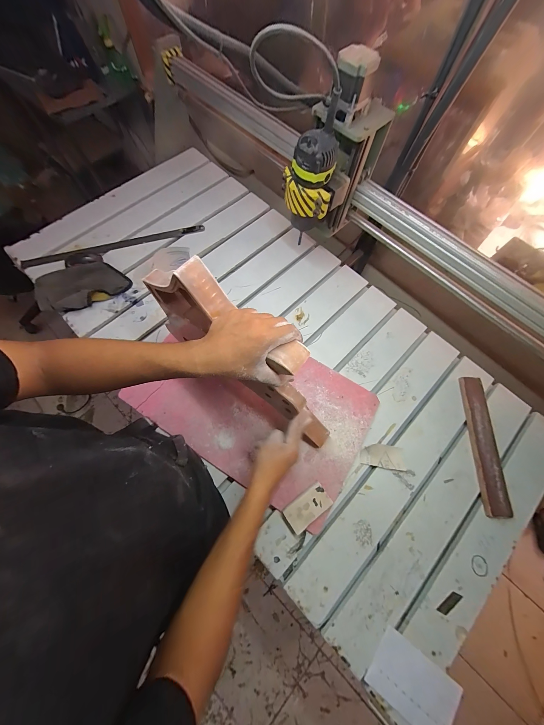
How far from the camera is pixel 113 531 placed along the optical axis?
238 mm

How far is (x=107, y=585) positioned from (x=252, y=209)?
35.42 inches

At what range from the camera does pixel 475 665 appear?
1.043m

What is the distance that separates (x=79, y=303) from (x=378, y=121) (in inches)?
30.38

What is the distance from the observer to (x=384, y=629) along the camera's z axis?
449 millimetres

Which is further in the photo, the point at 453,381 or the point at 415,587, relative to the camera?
the point at 453,381

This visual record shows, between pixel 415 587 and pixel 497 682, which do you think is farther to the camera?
pixel 497 682

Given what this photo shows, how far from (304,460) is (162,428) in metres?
0.329

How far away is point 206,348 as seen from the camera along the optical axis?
0.319 m

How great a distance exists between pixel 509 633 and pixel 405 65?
2.151 meters

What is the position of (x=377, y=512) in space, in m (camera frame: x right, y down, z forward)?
(0.225, 0.320, 0.513)

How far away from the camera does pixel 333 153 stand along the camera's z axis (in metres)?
0.428

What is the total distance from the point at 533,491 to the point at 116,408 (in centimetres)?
166.3

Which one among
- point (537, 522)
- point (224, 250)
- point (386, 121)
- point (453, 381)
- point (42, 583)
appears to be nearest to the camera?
point (42, 583)

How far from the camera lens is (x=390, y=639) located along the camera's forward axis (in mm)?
443

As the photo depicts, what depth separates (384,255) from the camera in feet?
2.621

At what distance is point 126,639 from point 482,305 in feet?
2.575

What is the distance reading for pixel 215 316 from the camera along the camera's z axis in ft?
1.135

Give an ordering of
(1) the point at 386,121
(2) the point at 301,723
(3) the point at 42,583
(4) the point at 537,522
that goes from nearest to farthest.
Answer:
1. (3) the point at 42,583
2. (1) the point at 386,121
3. (2) the point at 301,723
4. (4) the point at 537,522

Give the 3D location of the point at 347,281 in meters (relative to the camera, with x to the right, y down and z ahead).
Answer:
(0.223, -0.240, 0.710)

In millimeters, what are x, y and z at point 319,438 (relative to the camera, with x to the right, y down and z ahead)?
(102, 163, 515)

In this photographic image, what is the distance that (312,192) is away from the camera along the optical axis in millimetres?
477
